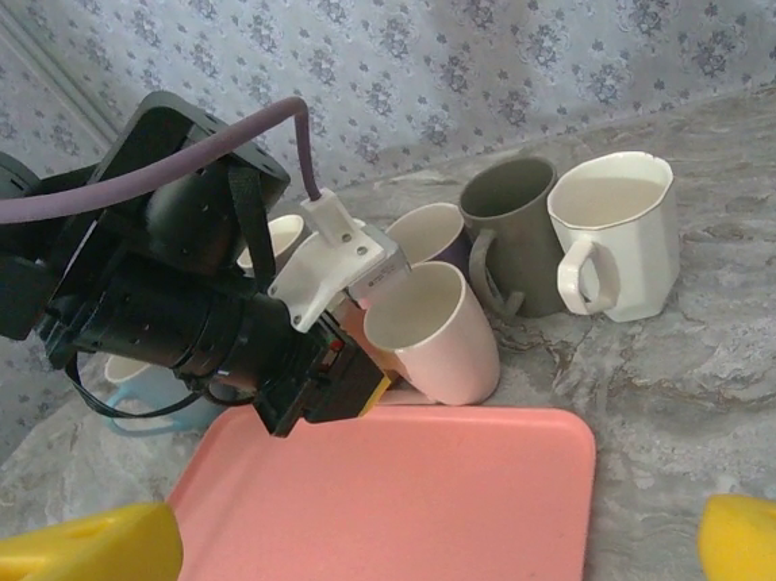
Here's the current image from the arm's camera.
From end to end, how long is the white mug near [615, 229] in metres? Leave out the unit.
0.127
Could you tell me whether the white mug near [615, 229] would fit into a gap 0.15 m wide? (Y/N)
Y
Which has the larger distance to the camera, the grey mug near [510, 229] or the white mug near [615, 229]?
grey mug
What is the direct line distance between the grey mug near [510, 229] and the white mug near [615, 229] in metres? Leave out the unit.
0.082
